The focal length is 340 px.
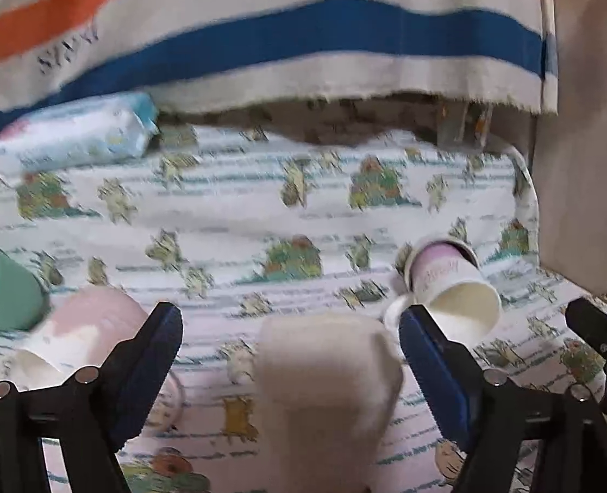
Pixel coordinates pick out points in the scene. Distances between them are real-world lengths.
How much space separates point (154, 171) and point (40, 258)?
0.605 feet

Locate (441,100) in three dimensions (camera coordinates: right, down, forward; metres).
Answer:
(0.192, -0.194, 0.398)

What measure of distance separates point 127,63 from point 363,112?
36.4 cm

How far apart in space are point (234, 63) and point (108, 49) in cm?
16.5

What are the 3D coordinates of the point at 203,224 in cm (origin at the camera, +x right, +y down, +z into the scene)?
(-10.8, -2.3, 34.9)

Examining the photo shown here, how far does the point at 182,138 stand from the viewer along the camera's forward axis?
391 millimetres

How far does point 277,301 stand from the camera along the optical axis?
35.9 centimetres

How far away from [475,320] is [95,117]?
17.05 inches

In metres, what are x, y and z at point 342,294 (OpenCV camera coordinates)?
(0.044, 0.054, 0.375)

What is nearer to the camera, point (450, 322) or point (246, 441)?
point (246, 441)

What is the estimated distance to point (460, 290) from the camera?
295 millimetres

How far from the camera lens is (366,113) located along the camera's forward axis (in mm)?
507

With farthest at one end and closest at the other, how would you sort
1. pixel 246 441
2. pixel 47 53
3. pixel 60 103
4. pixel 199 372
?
pixel 60 103
pixel 47 53
pixel 199 372
pixel 246 441

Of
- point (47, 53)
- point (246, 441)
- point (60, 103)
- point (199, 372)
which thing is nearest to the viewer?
point (246, 441)

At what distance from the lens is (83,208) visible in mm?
303

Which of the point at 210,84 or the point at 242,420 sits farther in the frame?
the point at 210,84

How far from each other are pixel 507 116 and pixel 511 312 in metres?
0.342

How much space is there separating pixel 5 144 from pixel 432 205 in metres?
0.534

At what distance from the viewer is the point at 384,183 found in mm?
391

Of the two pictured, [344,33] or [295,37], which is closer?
[344,33]

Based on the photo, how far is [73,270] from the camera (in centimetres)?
32.6

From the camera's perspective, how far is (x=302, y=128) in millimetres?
448

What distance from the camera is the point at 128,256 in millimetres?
341
